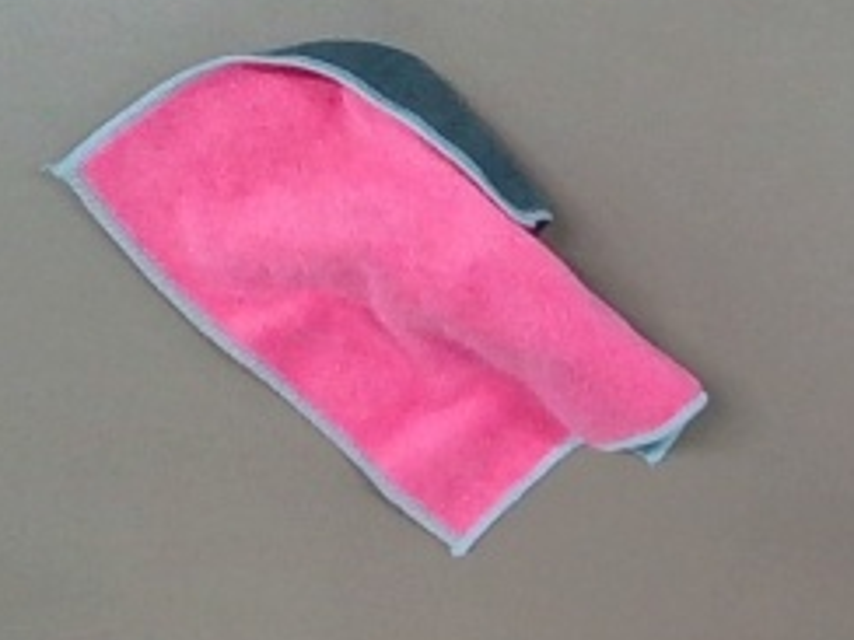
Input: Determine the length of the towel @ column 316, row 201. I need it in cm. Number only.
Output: 22
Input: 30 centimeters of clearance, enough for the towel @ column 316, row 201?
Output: yep
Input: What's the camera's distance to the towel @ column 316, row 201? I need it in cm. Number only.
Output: 56
